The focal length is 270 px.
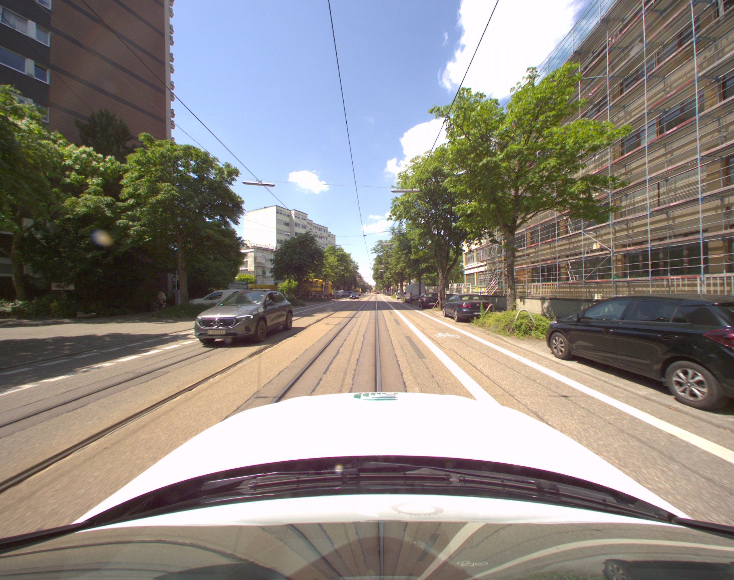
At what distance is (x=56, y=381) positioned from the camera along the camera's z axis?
4.89 metres

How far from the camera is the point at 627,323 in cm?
451

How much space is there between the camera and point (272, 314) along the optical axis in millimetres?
9385

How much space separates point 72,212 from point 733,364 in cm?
2283

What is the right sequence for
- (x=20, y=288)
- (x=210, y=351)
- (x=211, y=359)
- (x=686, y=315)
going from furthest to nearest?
(x=20, y=288) → (x=210, y=351) → (x=211, y=359) → (x=686, y=315)

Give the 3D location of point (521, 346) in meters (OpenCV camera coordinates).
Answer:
(4.13, 1.60, 7.60)

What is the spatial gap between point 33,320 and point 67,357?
13680mm

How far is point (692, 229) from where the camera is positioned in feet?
51.0

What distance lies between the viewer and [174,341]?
29.8ft

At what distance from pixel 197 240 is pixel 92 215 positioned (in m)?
5.08

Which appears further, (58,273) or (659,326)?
(58,273)

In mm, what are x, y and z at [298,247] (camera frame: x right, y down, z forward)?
(-11629, -6342, 43017)

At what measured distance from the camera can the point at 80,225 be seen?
15.8 metres

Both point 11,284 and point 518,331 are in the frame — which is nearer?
point 518,331

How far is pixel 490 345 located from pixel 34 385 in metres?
9.73

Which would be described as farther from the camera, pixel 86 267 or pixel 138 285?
pixel 138 285

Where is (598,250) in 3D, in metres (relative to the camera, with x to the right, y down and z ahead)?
(18.17, -3.02, 22.03)

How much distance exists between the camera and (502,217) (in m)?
10.2

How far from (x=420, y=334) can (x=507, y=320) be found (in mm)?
2929

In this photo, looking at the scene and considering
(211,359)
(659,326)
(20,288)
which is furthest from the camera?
(20,288)

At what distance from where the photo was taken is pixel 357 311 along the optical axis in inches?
825

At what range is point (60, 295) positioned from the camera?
59.9 feet

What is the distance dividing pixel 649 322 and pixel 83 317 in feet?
78.6
